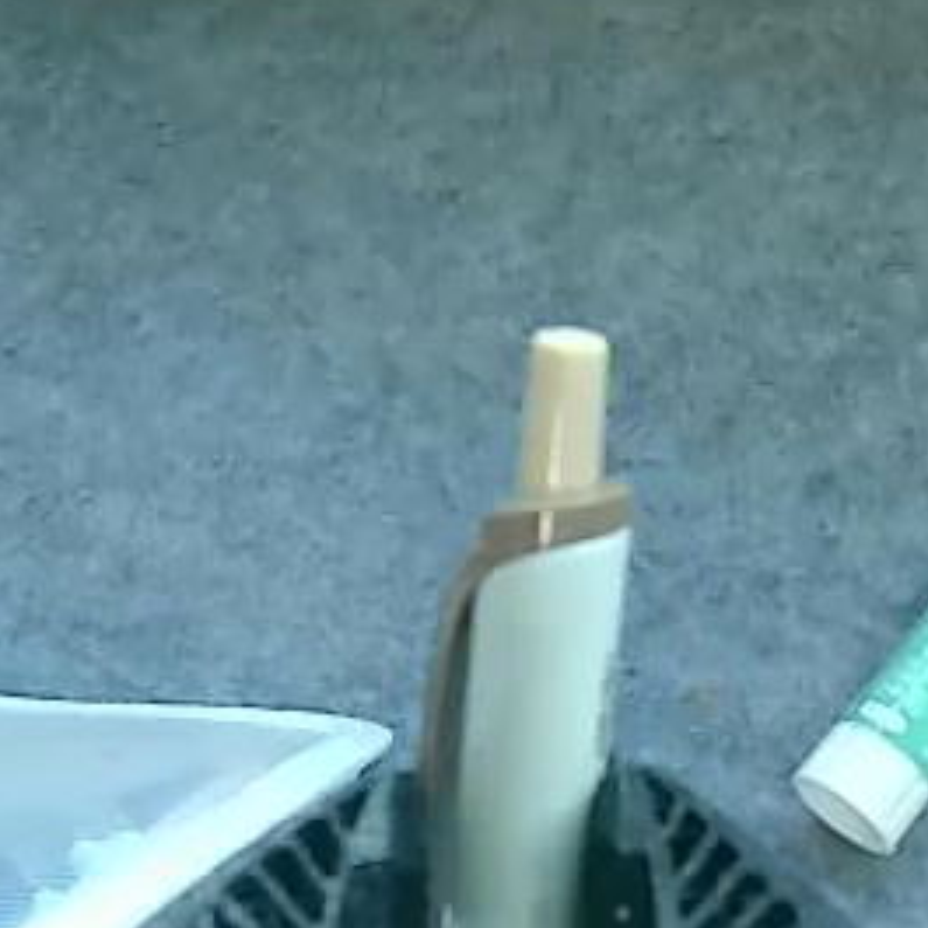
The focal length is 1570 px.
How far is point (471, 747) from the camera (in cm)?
12.5
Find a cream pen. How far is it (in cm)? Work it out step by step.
Position in the image: (523, 688)
Edge pixels: (425, 832), (582, 849)
Apparent size = sqrt((582 - 425)^2 + (849 - 832)^2) = 158 px
Physical size: about 1.3 cm
Distance from the camera = focal length * physical size / apparent size = 1570 * 1.3 / 158 = 12.9 cm
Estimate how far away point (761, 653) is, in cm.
29.5
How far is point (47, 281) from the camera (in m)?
0.424
